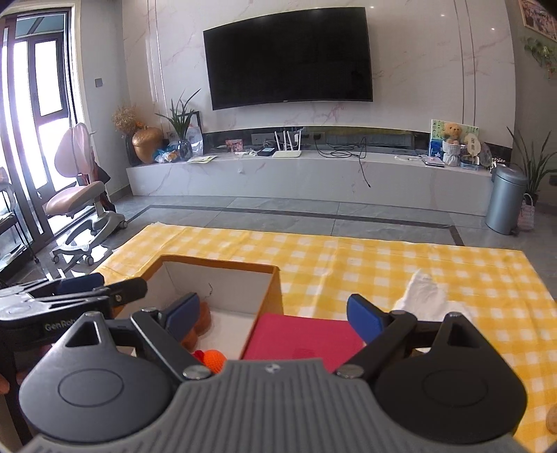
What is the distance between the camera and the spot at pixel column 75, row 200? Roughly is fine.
117 centimetres
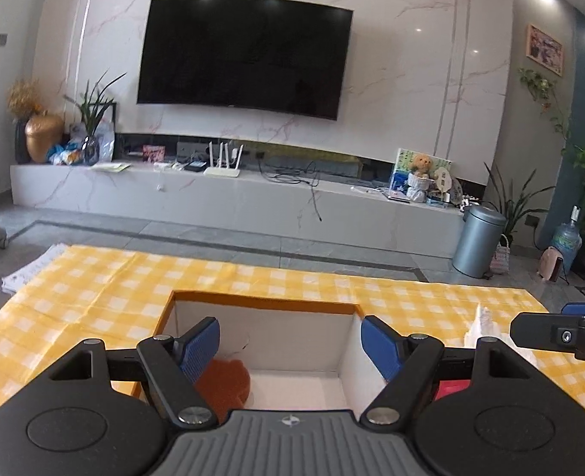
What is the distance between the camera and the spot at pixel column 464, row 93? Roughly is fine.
160 centimetres
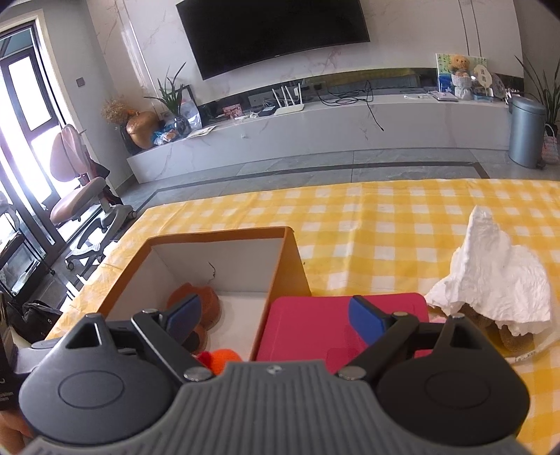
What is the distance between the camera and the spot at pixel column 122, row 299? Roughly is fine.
27 centimetres
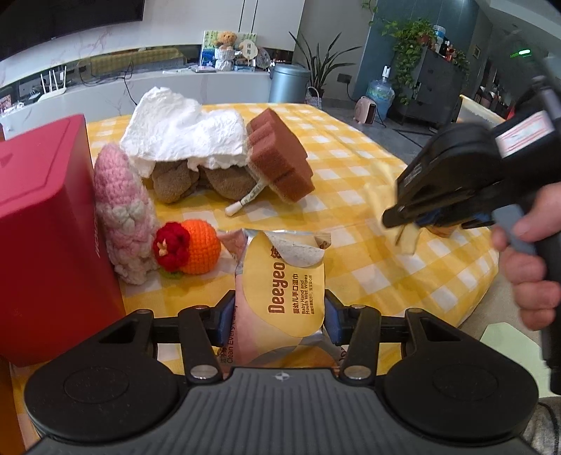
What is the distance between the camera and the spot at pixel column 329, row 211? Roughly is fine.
28 centimetres
